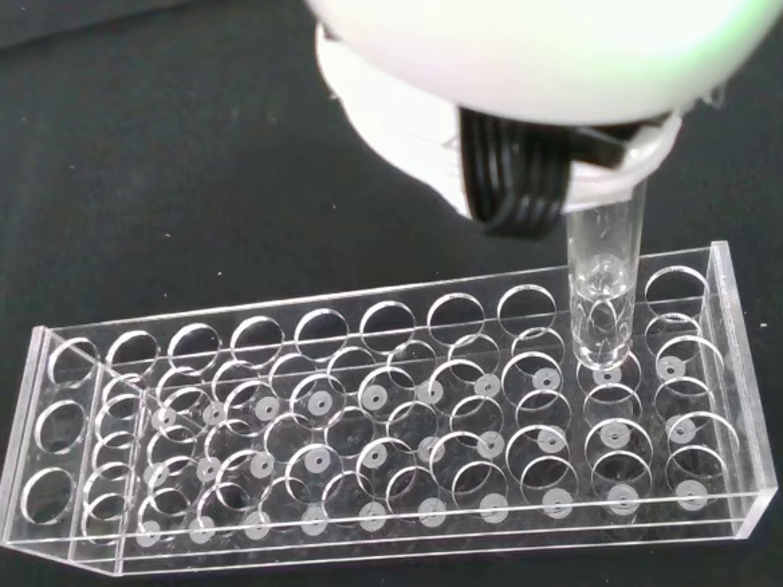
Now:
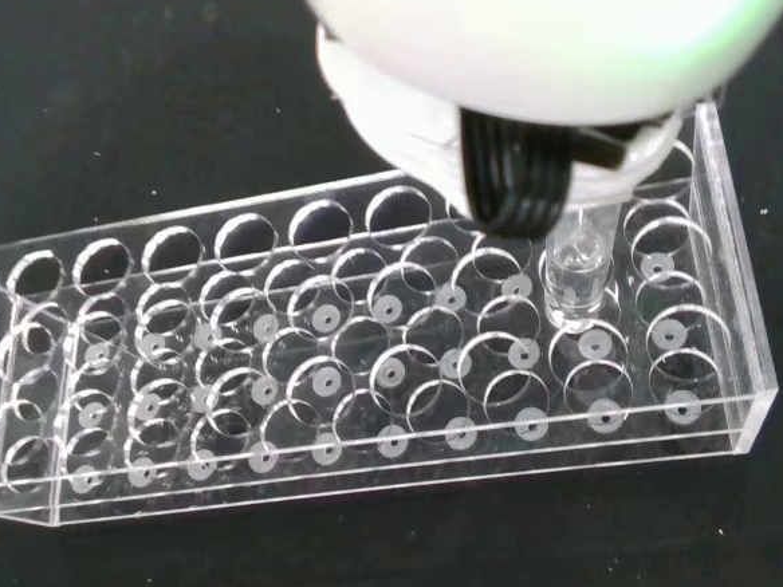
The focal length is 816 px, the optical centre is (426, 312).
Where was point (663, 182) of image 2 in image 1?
[678, 299]
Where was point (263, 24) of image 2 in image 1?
[323, 131]
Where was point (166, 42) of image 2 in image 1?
[234, 140]
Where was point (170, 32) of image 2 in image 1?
[238, 132]
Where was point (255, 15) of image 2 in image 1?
[316, 122]
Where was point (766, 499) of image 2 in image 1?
[762, 580]
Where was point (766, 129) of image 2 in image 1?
[765, 253]
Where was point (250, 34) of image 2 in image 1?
[310, 138]
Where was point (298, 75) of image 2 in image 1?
[353, 178]
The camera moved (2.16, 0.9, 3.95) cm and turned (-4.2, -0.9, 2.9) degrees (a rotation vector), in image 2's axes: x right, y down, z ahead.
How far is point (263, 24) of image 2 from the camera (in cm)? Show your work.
Same point in image 1: (323, 131)
Lens distortion: small
Corrected for the turn = (323, 131) rotated by (4.2, 0.9, -2.9) degrees = (323, 73)
Parallax in x = 323 - 263 = 60 px
Pixels from centre = 323 - 426 = -103 px
Depth = (focal length * move right - pixels from centre * move ahead) / parallax = (816 * 2.16 - (-103) * 3.95) / 60 = (1762.56 - (-406.85)) / 60 = 2169.41 / 60 = 36.2 cm
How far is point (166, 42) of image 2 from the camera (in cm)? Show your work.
Same point in image 1: (234, 140)
Lens distortion: small
Corrected for the turn = (234, 140) rotated by (4.2, 0.9, -2.9) degrees = (234, 87)
Parallax in x = 234 - 166 = 68 px
Pixels from centre = 234 - 426 = -192 px
Depth = (focal length * move right - pixels from centre * move ahead) / parallax = (816 * 2.16 - (-192) * 3.95) / 68 = (1762.56 - (-758.4)) / 68 = 2520.96 / 68 = 37.1 cm
